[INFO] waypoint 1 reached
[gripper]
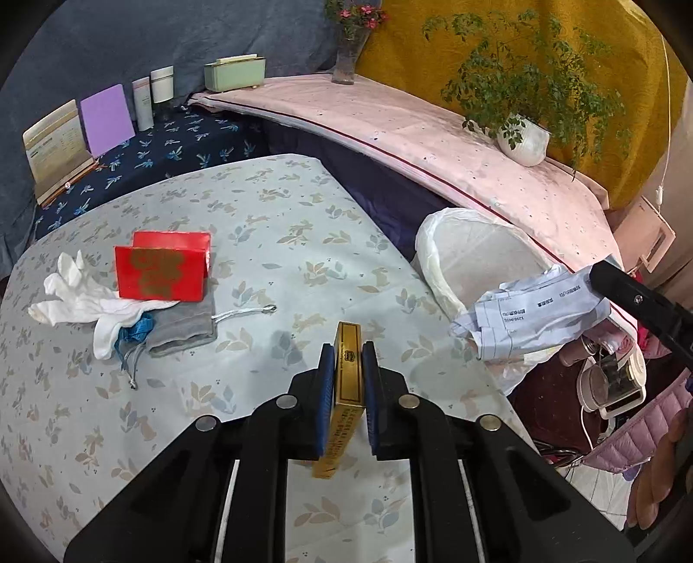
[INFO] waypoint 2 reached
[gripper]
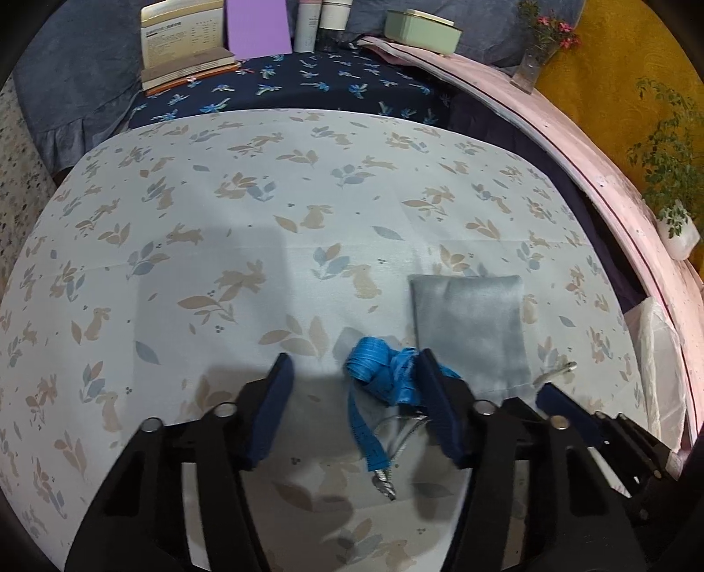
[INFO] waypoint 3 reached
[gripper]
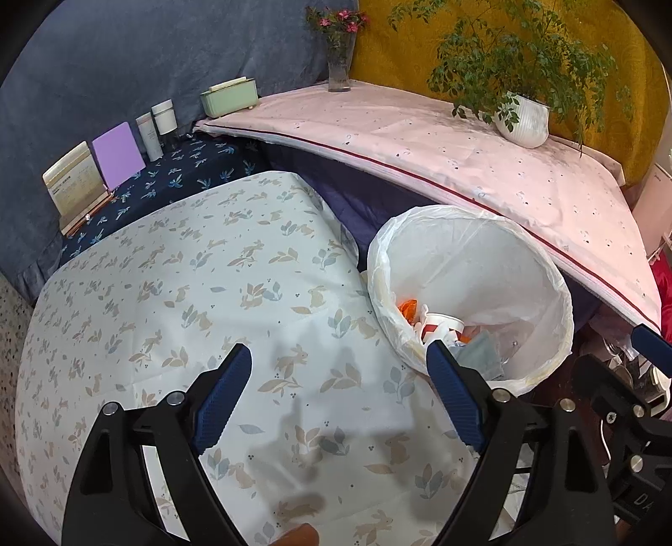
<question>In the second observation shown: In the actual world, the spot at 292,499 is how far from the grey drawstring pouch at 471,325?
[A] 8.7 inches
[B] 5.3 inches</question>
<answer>B</answer>
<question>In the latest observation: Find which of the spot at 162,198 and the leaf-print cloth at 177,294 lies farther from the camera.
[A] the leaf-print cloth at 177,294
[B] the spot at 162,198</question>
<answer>B</answer>
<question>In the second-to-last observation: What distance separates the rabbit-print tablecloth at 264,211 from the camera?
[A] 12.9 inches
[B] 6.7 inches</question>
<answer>B</answer>
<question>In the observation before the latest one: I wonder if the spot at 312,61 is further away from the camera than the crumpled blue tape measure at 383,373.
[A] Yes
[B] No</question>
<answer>A</answer>
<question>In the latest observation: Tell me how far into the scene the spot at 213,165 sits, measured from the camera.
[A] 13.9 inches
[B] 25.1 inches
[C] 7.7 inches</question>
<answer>B</answer>
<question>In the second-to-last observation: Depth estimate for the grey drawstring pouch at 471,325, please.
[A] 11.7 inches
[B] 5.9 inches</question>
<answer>B</answer>
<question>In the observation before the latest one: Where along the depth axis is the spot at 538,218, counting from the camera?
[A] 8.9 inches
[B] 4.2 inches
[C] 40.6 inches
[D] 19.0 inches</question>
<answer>A</answer>
